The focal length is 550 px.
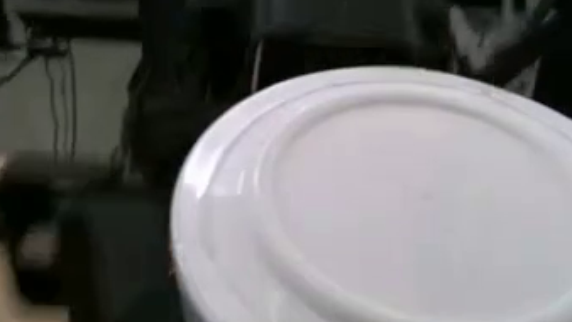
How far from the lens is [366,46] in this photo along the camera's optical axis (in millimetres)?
154

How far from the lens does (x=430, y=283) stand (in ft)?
0.202

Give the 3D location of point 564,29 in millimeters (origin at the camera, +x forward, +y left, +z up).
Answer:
(456, -231, 109)

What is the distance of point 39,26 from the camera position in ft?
2.885

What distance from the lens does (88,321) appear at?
0.161 meters

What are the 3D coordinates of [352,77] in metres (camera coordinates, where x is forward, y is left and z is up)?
(0.088, -0.011, 0.013)

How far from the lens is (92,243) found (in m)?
0.151

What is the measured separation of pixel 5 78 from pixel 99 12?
2.850 meters

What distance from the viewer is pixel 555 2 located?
1.482ft

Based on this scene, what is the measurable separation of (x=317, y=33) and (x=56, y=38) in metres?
0.857

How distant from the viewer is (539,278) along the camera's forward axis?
2.46 inches

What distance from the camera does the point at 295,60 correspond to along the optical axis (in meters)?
0.157

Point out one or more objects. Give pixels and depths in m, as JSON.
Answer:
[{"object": "white lid", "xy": [439, 248], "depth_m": 0.065}]
